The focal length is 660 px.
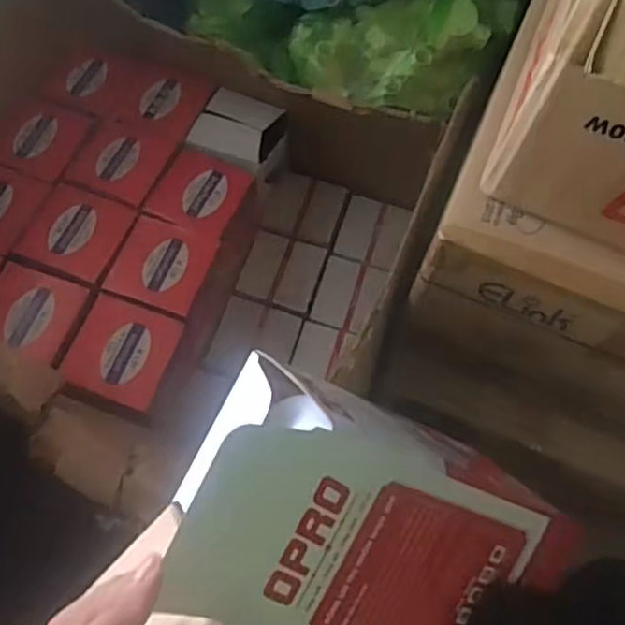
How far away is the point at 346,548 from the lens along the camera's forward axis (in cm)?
31.5

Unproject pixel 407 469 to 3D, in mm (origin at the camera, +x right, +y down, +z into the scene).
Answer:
(44, 72, 319)

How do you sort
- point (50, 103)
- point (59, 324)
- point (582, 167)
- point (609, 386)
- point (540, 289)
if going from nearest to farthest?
point (582, 167) → point (540, 289) → point (609, 386) → point (59, 324) → point (50, 103)

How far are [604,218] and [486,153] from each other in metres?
0.119

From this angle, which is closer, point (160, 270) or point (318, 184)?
point (160, 270)

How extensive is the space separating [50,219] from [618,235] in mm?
683

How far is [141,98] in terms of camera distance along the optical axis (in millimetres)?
937

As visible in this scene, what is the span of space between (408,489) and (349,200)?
2.781ft

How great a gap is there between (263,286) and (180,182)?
0.700 ft

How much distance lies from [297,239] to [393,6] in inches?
15.21

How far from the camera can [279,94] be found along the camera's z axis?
106.5 cm

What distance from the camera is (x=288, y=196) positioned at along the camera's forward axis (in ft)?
3.606

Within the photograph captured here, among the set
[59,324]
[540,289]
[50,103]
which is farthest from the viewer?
[50,103]

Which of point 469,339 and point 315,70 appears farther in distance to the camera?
point 315,70

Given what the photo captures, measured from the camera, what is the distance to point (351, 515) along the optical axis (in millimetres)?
311

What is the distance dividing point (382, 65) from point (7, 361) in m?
0.579

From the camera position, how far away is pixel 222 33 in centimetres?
92.6

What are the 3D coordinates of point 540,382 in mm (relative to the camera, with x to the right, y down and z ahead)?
(230, 68, 693)

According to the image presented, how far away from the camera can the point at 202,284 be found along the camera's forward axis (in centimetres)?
85.5

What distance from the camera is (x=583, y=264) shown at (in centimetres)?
57.2

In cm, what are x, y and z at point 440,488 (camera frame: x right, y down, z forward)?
(6.0, 8.2, 32.6)

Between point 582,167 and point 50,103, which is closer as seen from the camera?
point 582,167

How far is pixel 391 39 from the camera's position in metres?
0.830
